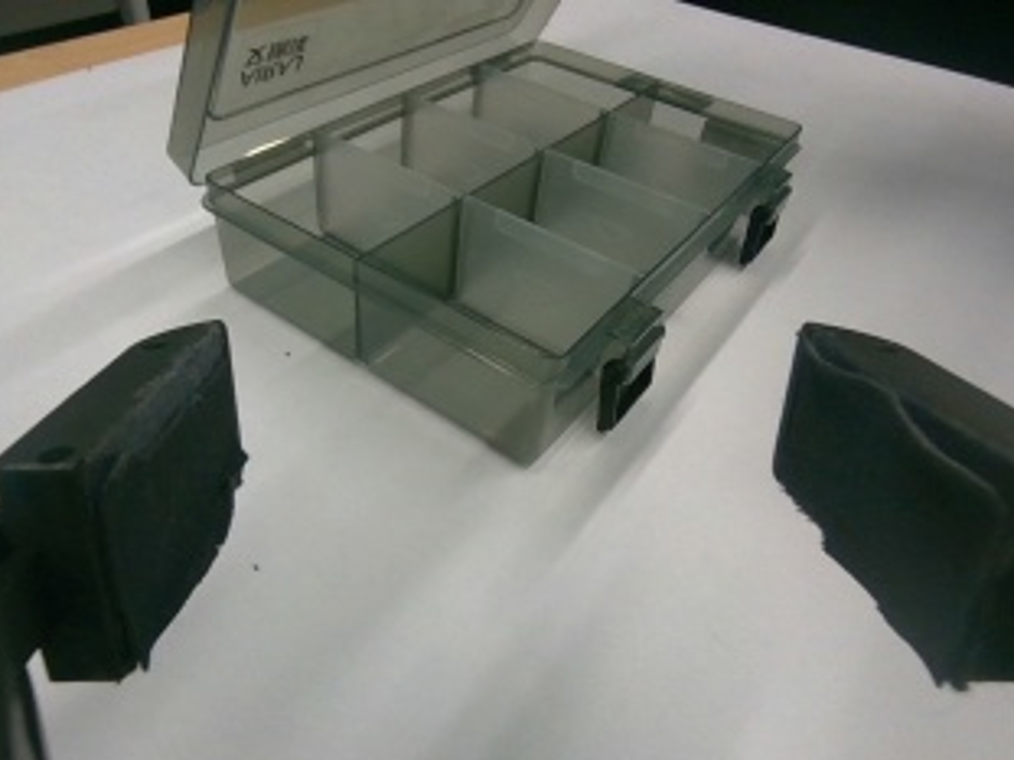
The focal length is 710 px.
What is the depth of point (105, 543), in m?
0.068
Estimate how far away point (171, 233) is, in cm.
26.9
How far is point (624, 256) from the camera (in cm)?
25.1
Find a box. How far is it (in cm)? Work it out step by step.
Position in the image: (471, 207)
Edge pixels: (187, 51), (677, 303)
Size in pixels = sqrt((677 - 187)**2 + (303 - 51)**2) = 551 px
True size ~ 16.8 cm
Distance = focal length * true size / size in pixels = 710 * 16.8 / 551 = 21.6 cm
